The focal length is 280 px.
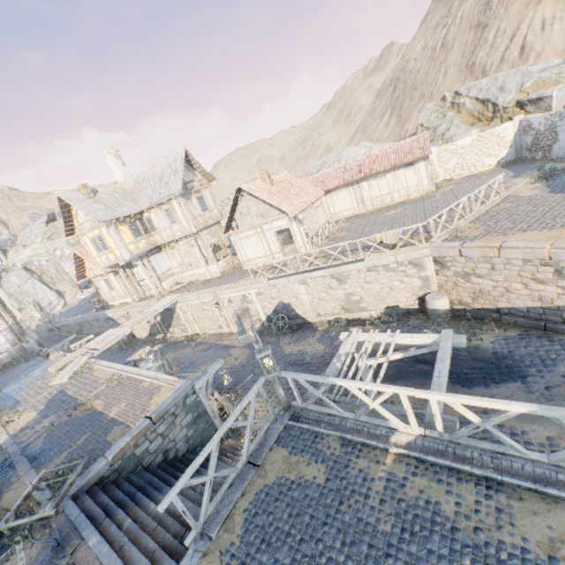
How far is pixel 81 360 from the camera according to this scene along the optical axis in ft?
51.7

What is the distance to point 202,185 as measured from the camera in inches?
930

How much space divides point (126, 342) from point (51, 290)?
126 ft

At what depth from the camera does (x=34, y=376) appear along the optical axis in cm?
1686

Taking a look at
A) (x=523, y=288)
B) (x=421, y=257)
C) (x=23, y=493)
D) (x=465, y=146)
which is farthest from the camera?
(x=465, y=146)

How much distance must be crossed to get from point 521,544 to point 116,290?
100ft

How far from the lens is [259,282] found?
1773 cm

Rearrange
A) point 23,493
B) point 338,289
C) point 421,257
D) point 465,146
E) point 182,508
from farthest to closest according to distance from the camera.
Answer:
point 465,146 → point 338,289 → point 421,257 → point 23,493 → point 182,508

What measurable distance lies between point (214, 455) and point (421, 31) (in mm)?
98910

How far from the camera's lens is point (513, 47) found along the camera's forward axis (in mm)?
38125

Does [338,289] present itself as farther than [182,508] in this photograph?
Yes

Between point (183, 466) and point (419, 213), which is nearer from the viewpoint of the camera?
point (183, 466)

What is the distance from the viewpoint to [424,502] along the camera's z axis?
432 centimetres

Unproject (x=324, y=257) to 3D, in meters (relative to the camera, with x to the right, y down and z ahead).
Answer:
(2.62, -1.57, 17.67)

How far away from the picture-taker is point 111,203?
2188 centimetres

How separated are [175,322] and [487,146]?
1146 inches

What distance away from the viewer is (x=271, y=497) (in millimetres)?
5238

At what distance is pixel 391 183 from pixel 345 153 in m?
18.4

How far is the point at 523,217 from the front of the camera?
12375mm

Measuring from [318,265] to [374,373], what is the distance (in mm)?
7117

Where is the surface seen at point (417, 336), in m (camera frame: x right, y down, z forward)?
(3.94, 1.59, 8.26)

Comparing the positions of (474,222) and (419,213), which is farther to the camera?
(419,213)

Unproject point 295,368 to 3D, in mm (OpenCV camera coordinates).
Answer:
(634, 4261, 13984)
